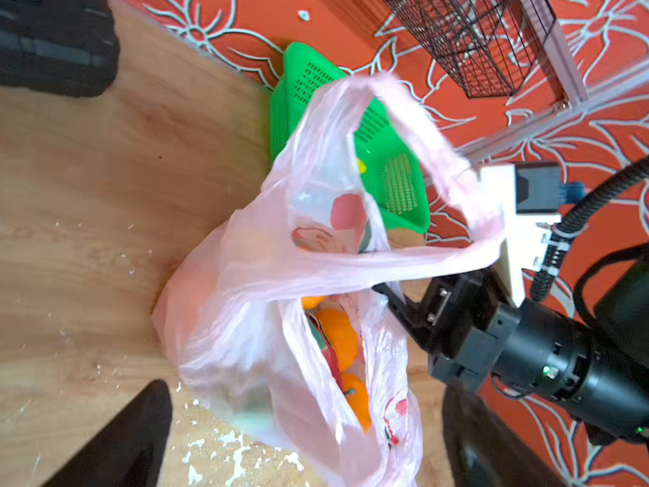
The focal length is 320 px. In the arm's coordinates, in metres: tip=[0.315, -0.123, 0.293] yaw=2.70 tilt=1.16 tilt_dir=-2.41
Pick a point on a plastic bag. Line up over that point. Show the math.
Plastic bag: pixel (227, 315)
Spot straight below the gripper: (79, 414)
Error right in the image ~ 0.036 m
Error up in the image ~ 0.050 m
Image right, in the arm's axes = (cos(yaw), sin(yaw)) = (cos(2.70), sin(2.70)) = (-0.904, 0.427)
Image up, in the arm's axes = (-sin(yaw), cos(yaw)) = (-0.427, -0.904)
Move = error right * image right + error up * image up = 0.036 * (-0.904, 0.427) + 0.050 * (-0.427, -0.904) = (-0.054, -0.030) m
Target = tip + move = (0.315, -0.123) + (-0.054, -0.030) = (0.261, -0.153) m
Length of the move = sqrt((-0.054)**2 + (-0.030)**2) = 0.062 m
Lined up already (within 0.02 m)? 0.062 >= 0.02, so no
